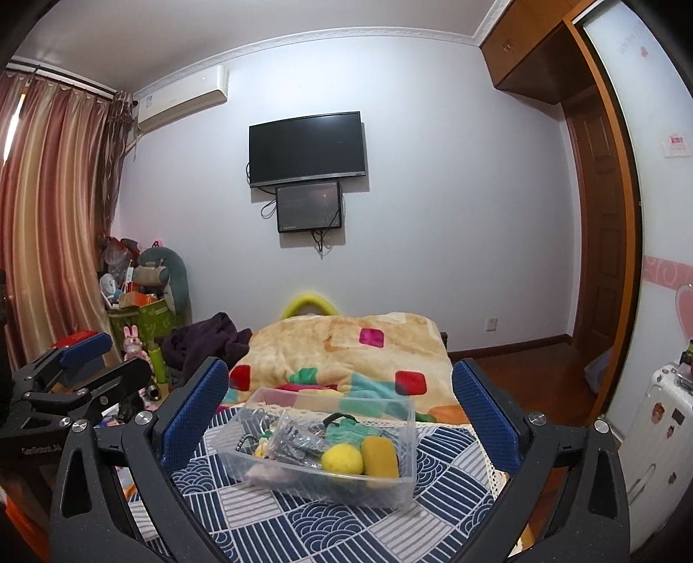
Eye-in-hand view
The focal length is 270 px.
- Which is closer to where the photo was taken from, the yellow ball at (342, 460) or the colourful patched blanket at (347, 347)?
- The yellow ball.
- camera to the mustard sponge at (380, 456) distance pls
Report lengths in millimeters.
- 261 mm.
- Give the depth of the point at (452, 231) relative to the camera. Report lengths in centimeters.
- 158.9 cm.
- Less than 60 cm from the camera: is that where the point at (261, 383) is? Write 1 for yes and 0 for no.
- 0
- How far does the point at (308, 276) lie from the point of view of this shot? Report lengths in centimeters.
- 170.7 cm.
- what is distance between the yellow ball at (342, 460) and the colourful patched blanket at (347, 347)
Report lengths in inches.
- 23.2 in.
